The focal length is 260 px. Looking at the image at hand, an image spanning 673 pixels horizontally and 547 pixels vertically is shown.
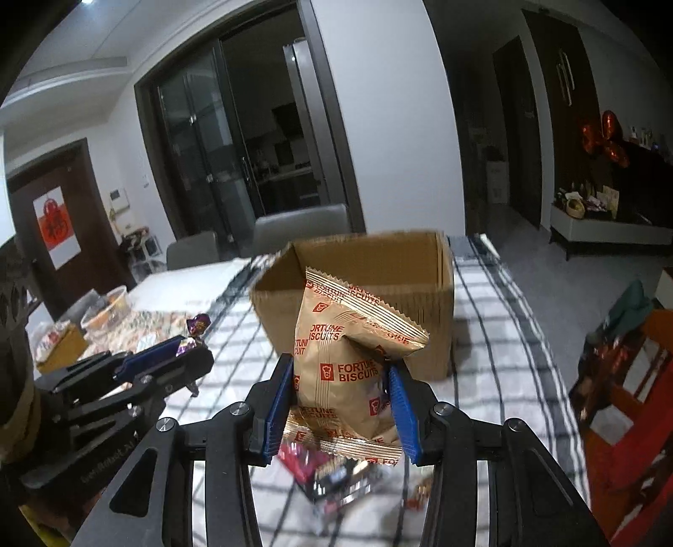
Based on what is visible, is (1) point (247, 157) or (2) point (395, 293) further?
(1) point (247, 157)

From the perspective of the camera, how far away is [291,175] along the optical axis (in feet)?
10.816

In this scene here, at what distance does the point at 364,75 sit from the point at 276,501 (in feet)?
5.141

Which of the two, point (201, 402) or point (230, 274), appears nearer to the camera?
point (201, 402)

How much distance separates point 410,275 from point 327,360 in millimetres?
313

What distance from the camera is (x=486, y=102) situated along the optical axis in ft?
7.601

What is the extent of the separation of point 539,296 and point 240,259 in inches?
68.56

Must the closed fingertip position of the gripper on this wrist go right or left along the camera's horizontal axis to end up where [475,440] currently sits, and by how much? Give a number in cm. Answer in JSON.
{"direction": "right", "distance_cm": 4.0}

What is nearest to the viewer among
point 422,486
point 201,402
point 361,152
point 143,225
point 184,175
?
point 422,486

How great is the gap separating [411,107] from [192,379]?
4.680 ft

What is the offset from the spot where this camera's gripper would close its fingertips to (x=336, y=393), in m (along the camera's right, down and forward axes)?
(-0.003, 0.005, -0.031)

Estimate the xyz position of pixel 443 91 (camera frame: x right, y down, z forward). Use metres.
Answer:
(0.523, -1.014, 0.956)

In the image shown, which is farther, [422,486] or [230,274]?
[230,274]

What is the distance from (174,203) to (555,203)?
10.848 ft

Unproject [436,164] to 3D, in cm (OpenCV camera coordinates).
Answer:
(51.4, -66.8, 120.1)

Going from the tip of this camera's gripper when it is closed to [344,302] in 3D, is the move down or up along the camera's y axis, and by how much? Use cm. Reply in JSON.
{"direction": "up", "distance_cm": 3.1}

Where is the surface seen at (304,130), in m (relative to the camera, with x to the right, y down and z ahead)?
(-0.235, -1.051, 1.464)

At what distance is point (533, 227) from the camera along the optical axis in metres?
2.161

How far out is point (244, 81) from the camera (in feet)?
8.768

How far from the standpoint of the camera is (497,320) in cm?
36.6

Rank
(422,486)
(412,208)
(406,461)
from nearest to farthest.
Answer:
(422,486) < (406,461) < (412,208)

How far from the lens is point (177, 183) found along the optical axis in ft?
5.559

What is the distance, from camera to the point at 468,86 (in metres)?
2.371

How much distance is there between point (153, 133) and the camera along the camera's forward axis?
1.401 metres

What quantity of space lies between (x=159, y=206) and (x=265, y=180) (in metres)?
1.907

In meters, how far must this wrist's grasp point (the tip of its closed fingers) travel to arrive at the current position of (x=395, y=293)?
0.126

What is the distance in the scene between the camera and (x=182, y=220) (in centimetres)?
186.7
